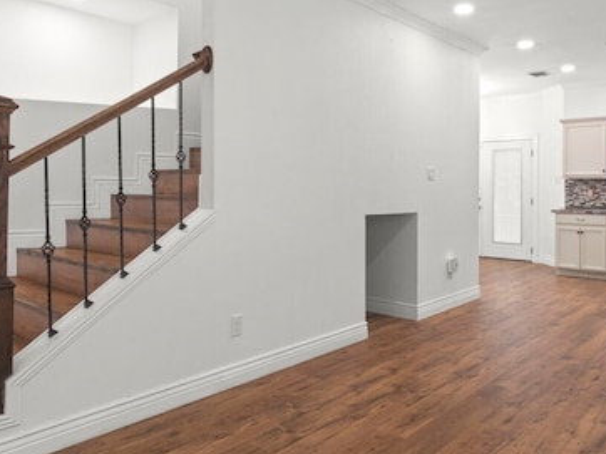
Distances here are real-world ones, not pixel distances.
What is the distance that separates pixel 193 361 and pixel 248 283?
0.54 meters

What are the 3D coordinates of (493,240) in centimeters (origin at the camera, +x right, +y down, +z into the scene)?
(325, 22, 892)

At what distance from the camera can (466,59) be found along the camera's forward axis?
5.36 m

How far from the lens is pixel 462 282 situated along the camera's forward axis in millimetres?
5497

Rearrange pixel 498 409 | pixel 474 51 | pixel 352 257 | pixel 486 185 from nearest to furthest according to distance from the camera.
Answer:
pixel 498 409 → pixel 352 257 → pixel 474 51 → pixel 486 185

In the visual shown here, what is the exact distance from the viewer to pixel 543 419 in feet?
9.26

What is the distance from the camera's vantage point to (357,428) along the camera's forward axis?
2832 millimetres

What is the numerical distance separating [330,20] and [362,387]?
2567 millimetres

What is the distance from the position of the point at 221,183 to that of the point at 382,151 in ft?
5.45

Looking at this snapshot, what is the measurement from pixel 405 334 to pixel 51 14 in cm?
412

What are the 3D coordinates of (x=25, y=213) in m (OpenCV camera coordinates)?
(-2.06, -0.12, 4.33)

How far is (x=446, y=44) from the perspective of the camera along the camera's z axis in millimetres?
5069

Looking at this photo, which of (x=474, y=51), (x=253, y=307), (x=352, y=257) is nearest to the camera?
(x=253, y=307)

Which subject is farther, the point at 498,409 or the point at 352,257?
the point at 352,257

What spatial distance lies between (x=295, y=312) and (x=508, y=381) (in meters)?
1.46

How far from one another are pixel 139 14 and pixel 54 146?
289 cm

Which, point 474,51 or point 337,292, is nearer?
point 337,292

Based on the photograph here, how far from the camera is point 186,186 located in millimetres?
4065

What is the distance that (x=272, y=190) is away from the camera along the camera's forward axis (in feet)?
11.7

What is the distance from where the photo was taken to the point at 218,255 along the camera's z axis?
10.8 feet

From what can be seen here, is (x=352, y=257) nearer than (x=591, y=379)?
No

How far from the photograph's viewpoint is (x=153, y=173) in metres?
2.89

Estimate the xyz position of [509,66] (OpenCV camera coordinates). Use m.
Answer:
(2.65, -2.05, 6.46)
